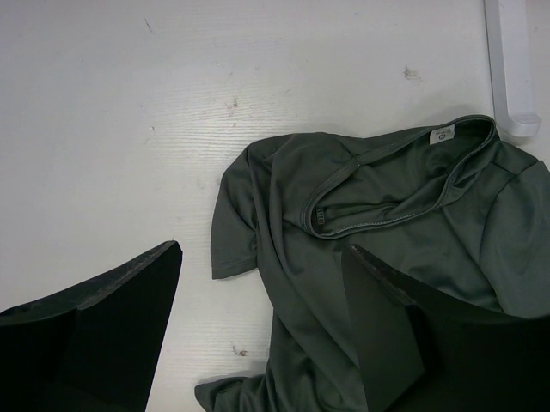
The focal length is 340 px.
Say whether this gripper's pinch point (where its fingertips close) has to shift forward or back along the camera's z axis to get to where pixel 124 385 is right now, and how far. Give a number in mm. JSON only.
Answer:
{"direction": "back", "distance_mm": 54}

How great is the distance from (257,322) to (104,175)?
23.8cm

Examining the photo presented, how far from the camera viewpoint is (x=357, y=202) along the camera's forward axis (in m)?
0.356

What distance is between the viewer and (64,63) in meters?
0.379

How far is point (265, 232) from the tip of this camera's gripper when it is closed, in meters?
0.185

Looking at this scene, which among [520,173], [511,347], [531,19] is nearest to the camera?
[511,347]

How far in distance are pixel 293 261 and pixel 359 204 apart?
0.312 feet

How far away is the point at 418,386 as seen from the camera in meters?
0.071

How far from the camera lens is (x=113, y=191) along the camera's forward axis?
0.377 metres

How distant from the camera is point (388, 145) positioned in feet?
1.140

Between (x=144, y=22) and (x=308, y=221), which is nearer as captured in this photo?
(x=308, y=221)

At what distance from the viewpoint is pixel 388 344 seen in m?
0.088

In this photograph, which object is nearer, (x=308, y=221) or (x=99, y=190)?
(x=308, y=221)

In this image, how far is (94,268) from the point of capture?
1.239ft

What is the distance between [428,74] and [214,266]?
0.310 meters

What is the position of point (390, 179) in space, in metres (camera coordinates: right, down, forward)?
(0.127, -0.034, 0.356)

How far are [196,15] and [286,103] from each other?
143mm

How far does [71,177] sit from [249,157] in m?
0.207

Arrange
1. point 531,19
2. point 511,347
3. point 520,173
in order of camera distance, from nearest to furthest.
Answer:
point 511,347
point 520,173
point 531,19

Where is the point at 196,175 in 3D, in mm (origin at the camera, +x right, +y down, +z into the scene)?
(-83, -40, 373)

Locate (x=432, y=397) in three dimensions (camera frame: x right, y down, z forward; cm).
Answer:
(3.3, 3.9, 6.9)

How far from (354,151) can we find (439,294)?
0.276 metres

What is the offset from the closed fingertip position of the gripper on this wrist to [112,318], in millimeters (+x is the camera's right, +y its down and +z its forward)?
(-36, 11, -61)

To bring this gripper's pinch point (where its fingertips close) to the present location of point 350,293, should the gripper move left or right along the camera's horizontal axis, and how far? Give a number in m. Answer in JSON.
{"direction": "right", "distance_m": 0.036}

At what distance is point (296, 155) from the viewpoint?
13.36 inches

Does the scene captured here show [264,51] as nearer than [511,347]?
No

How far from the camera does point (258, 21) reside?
37.0 centimetres
